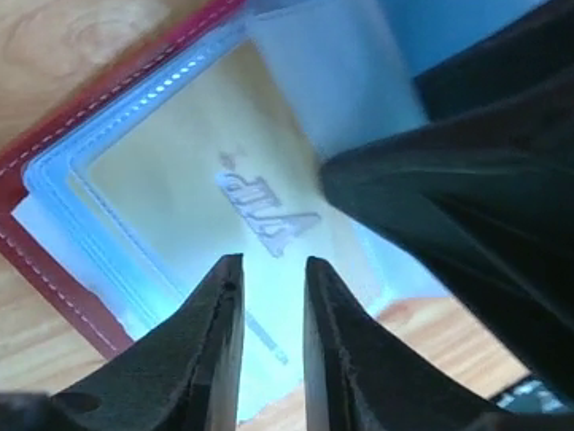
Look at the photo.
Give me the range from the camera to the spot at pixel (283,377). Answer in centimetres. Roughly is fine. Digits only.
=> 20
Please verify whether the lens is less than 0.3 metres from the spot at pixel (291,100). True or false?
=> True.
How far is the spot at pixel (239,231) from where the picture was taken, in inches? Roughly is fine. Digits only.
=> 7
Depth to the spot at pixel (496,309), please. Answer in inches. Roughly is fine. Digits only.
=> 6
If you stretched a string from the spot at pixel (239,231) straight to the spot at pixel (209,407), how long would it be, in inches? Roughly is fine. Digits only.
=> 4
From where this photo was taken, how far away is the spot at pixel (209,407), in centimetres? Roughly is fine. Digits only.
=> 7
